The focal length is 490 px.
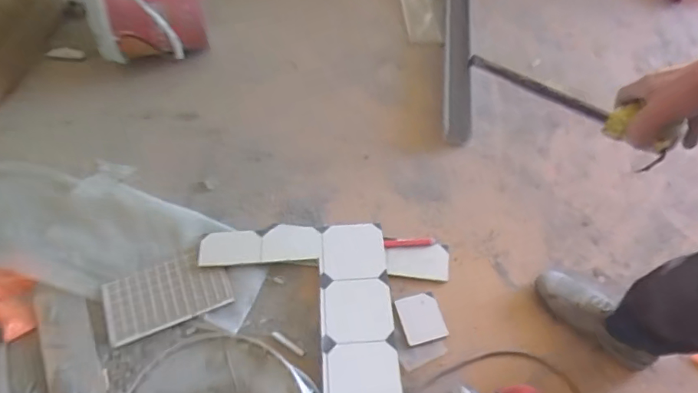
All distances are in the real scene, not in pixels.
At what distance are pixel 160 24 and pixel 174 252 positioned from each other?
67.9 cm

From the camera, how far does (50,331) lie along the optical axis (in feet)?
3.407

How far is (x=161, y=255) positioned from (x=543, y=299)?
0.869 metres

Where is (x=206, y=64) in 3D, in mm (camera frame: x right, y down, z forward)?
(-467, -434, 1597)

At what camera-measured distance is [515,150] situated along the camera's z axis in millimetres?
1250

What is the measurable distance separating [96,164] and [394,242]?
32.67 inches

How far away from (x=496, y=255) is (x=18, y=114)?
1420mm

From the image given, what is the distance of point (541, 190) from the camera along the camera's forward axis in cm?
120.5

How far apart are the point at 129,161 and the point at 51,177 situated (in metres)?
0.208

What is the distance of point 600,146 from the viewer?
1.238m

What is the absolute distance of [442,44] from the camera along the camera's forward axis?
4.882 ft

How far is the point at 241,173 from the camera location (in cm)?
123.6

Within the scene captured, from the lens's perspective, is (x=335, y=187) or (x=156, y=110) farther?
(x=156, y=110)

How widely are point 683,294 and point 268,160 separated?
0.909m

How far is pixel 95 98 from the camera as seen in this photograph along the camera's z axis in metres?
1.450

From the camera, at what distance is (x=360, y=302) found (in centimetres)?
102.7

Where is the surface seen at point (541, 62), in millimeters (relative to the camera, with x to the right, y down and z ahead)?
(555, -385, 1417)

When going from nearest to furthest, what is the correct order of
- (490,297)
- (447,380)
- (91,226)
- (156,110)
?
1. (447,380)
2. (490,297)
3. (91,226)
4. (156,110)

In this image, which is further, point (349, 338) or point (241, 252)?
point (241, 252)

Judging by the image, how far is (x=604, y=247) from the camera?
1.133m

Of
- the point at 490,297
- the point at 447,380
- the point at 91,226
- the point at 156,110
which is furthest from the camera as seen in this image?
the point at 156,110

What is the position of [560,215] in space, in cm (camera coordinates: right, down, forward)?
(50.4, 4.5, 117.6)
